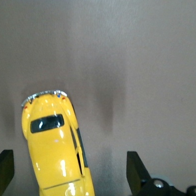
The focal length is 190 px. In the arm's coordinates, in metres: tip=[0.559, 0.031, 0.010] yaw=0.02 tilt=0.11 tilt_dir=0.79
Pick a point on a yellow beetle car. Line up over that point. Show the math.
Yellow beetle car: pixel (56, 152)
Going straight down, the gripper lands at: (72, 155)
Offset right in the image ≈ -0.012 m
Offset up in the image ≈ 0.008 m
Image right, in the arm's axes = (cos(yaw), sin(yaw)) = (cos(0.02), sin(0.02)) = (1.000, 0.020)
Image up, in the arm's axes = (-sin(yaw), cos(yaw)) = (-0.020, 1.000)
Move = offset right · image right + offset up · image up = -0.012 · (1.000, 0.020) + 0.008 · (-0.020, 1.000) = (-0.012, 0.008) m
Goal = tip + move = (0.559, 0.031) + (-0.012, 0.008) = (0.547, 0.039) m
Length of the move = √((-0.012)² + 0.008²) = 0.014 m
Already lined up (within 0.02 m)? 0.014 < 0.02, so yes
